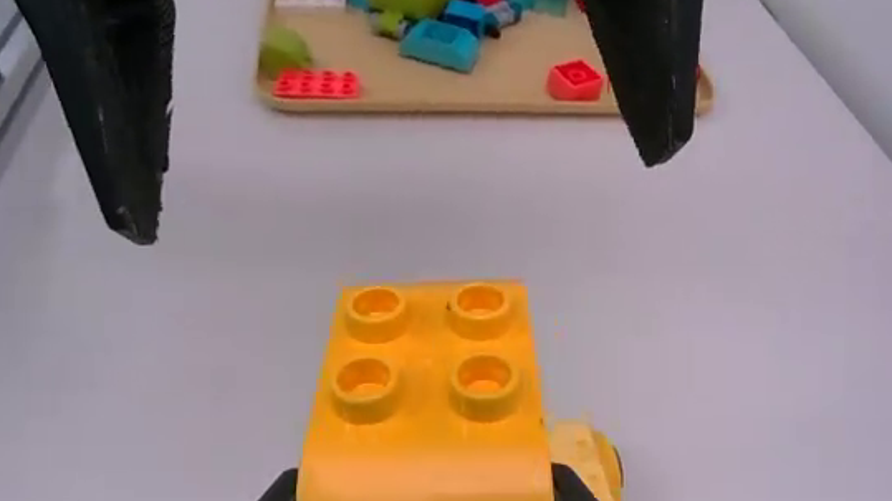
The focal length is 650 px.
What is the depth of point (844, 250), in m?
0.438
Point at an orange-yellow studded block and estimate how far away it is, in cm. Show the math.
Pixel: (427, 495)
Edge pixels: (302, 463), (550, 463)
Size in pixels = 550 − 302 = 248 px
Physical size ≈ 3.1 cm
Depth = focal length × physical size / size in pixels = 650 × 3.1 / 248 = 8.1 cm
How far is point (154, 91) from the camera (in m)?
0.132
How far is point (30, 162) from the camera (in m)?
0.446
